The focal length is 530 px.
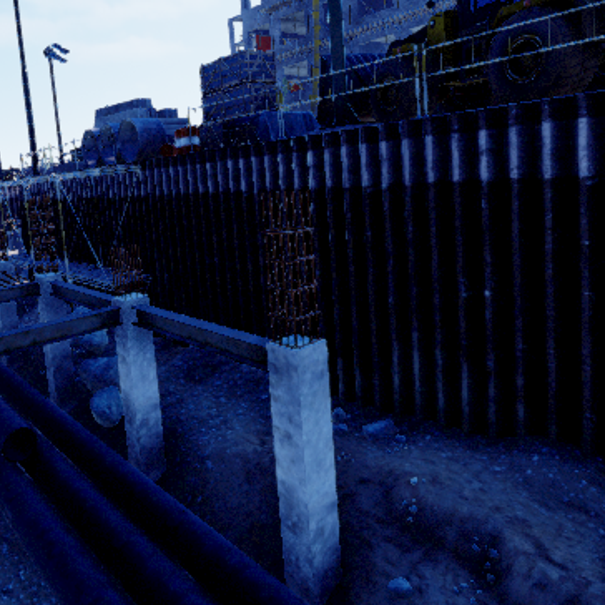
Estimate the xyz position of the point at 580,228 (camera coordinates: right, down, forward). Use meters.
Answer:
(4.20, -1.25, 9.03)

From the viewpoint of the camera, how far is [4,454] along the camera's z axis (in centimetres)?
1002

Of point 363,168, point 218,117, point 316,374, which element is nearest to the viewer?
point 316,374

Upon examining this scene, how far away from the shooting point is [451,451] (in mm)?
10700

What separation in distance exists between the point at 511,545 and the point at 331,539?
2416 millimetres

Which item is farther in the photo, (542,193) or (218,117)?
(218,117)

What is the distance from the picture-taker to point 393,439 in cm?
1153

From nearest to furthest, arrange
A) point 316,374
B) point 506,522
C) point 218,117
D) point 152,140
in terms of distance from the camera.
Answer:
point 316,374, point 506,522, point 218,117, point 152,140

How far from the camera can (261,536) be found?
1014 cm

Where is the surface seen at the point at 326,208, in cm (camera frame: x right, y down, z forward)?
(48, -227, 1252)

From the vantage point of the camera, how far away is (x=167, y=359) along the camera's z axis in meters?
17.1

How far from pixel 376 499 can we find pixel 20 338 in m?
7.06

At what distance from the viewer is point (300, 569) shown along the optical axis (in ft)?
28.0

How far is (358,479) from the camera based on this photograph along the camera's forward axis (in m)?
10.4

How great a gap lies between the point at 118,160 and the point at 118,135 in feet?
3.52

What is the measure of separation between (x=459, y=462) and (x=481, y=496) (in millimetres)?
874

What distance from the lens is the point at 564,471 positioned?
962 cm

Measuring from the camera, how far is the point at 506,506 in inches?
362

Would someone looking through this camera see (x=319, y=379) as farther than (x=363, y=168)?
No

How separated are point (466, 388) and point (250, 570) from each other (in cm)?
549

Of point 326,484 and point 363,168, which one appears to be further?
point 363,168

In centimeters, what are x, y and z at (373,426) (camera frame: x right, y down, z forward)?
(131, 242, 1179)

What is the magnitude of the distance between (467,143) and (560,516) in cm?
602
